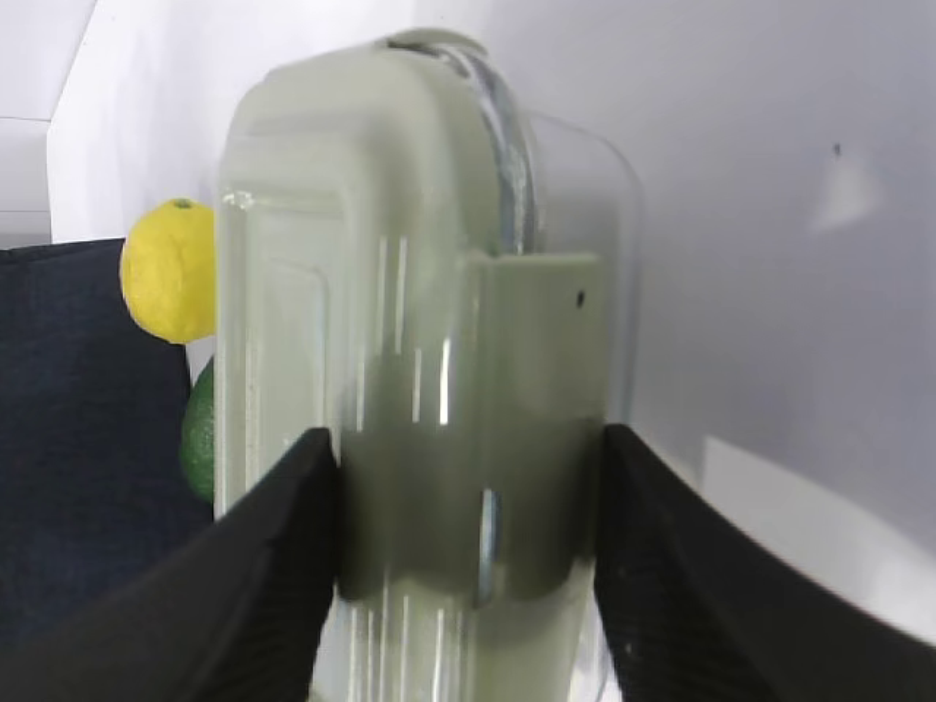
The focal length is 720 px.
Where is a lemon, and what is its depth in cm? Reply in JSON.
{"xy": [167, 259], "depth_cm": 30.7}
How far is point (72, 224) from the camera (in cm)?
76.4
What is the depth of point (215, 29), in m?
0.349
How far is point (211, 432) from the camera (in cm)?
25.5
